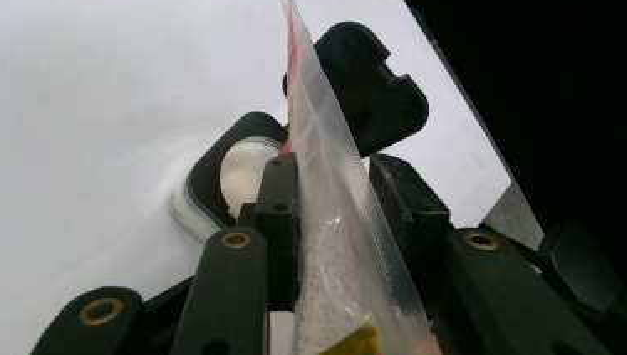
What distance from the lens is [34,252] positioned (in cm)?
21.7

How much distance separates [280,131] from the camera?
23.5cm

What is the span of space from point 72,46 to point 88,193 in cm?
10.9

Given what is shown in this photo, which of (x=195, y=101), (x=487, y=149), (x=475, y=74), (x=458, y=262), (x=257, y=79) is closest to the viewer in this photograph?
(x=458, y=262)

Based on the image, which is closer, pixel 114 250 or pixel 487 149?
pixel 114 250

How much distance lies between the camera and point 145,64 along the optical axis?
0.278 metres

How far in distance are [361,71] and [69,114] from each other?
0.662ft

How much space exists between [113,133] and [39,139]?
4.5cm

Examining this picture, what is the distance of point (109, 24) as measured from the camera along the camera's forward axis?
0.270 meters

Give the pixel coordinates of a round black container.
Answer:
(237,174)

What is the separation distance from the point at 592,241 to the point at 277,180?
0.476 m

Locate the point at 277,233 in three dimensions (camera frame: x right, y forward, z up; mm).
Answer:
(-8, 80, -12)

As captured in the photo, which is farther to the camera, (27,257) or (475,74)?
(475,74)

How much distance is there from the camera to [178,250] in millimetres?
262

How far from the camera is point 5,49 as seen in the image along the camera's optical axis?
23.2cm

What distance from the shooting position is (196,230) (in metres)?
0.247

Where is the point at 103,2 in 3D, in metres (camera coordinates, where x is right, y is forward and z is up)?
(-0.163, 0.271, 0.135)

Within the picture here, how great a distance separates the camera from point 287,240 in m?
0.080
